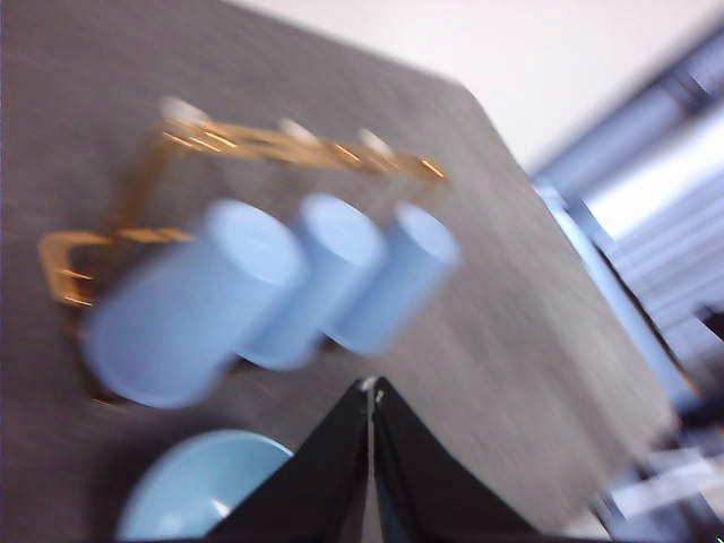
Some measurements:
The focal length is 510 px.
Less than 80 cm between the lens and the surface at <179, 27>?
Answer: Yes
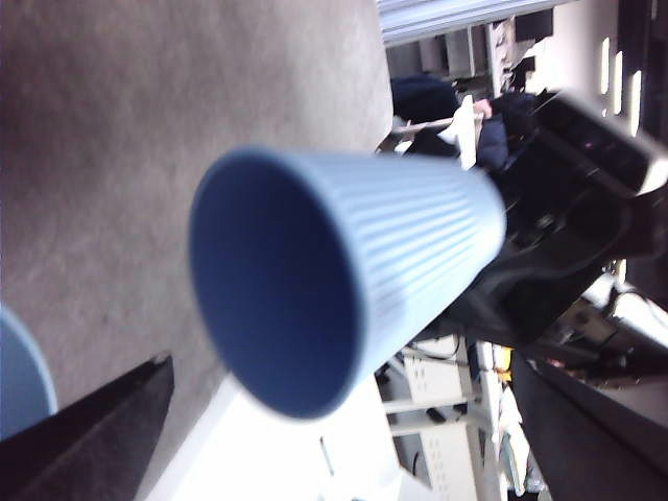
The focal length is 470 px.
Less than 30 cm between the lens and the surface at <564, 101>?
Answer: Yes
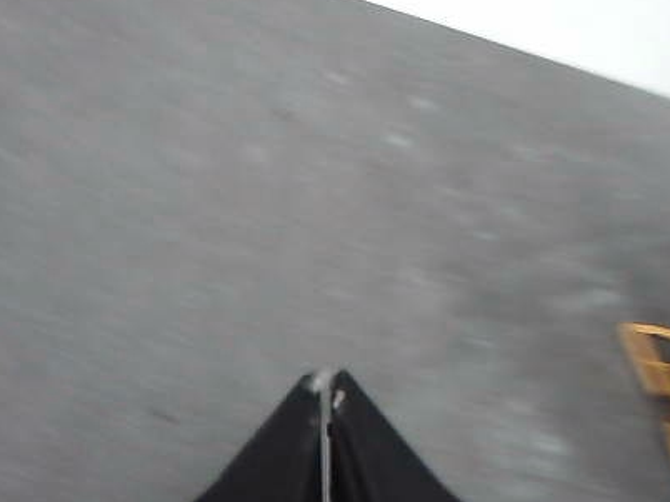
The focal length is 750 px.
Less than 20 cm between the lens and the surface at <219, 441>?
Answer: No
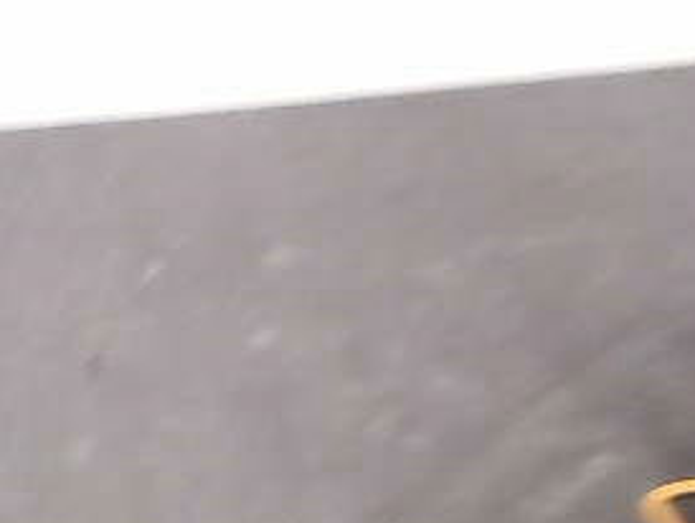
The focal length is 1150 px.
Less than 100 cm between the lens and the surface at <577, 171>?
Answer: Yes
